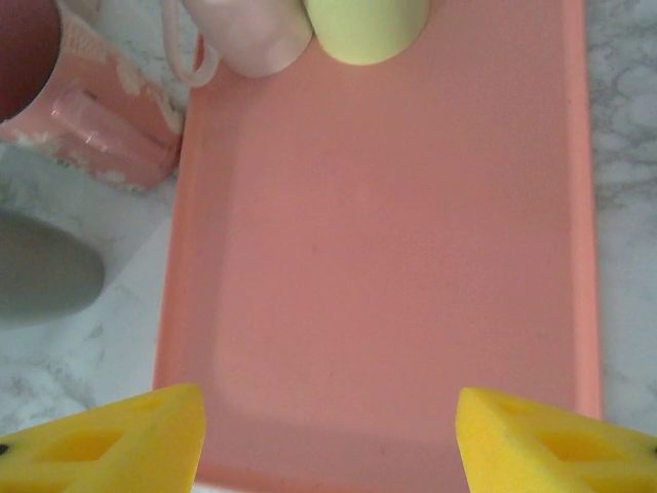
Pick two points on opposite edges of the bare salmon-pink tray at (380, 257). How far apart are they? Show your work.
Actual span ≈ 27.0 cm
Edge pixels: (169, 256), (595, 241)
Apparent span = √((595 - 169)² + (256 - 241)²) = 426 px
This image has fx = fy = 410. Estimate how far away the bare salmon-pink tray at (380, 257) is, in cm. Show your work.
Depth = focal length · actual span / apparent span = 410 · 27.0 / 426 = 26.0 cm
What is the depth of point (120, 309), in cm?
30.7
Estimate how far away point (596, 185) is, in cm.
23.5
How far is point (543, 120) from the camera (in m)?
0.25
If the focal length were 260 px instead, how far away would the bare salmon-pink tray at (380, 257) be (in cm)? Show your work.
Depth = focal length · actual span / apparent span = 260 · 27.0 / 426 = 16.5 cm
